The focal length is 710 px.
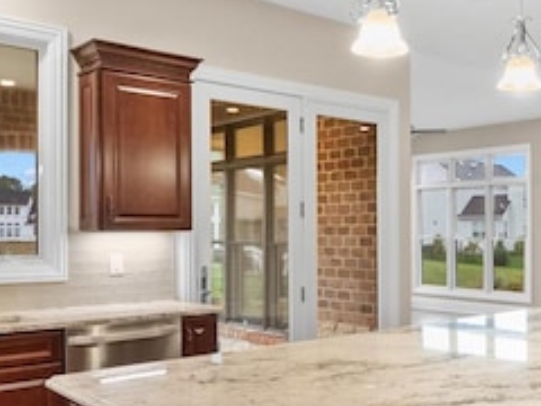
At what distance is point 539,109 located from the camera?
29.0 ft

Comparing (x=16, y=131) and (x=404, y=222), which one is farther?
(x=404, y=222)

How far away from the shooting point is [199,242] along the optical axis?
4596 mm

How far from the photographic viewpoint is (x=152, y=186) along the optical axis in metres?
4.20

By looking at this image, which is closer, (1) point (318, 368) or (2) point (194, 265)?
(1) point (318, 368)

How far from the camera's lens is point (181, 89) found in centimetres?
431

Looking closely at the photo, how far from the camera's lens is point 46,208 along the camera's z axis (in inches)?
165

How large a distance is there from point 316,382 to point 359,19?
1368 mm

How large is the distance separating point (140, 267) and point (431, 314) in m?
7.05

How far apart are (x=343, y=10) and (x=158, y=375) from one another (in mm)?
3568

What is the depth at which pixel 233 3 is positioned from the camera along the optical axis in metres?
4.85

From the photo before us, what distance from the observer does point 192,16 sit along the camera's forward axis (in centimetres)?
470

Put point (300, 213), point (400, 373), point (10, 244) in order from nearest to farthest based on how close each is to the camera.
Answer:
point (400, 373), point (10, 244), point (300, 213)

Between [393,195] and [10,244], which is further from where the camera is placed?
[393,195]

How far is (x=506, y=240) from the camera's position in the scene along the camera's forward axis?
32.6 feet

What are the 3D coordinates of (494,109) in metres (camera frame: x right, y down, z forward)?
(2.91, -1.23, 9.02)

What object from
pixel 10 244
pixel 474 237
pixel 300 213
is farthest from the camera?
pixel 474 237

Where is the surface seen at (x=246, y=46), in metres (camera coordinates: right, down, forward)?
(-0.11, -1.00, 4.87)

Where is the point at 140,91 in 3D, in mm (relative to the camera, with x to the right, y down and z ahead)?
(-652, -587, 4183)

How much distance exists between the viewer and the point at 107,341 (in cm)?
375

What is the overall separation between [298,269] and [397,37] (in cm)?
265

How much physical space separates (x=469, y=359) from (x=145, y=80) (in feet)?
8.91

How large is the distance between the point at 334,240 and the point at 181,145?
53.1 inches
